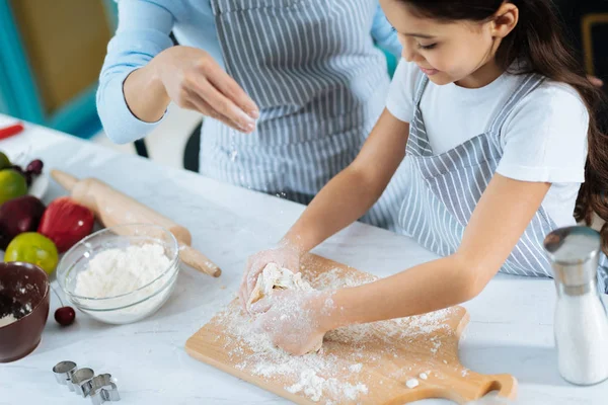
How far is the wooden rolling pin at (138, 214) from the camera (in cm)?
133.2
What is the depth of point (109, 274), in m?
1.171
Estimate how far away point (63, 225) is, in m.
1.321
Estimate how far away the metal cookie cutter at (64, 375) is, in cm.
102.5
